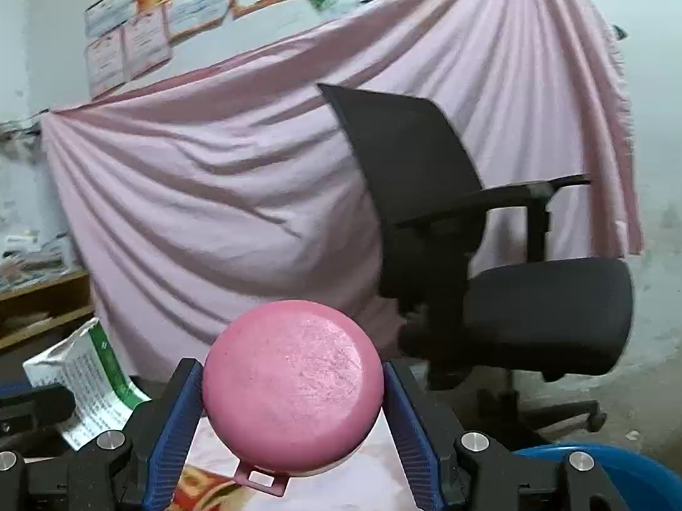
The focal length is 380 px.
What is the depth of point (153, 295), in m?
1.197
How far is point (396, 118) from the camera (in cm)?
76.5
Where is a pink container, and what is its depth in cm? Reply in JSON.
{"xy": [292, 393], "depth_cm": 10.2}
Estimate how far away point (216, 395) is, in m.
0.104
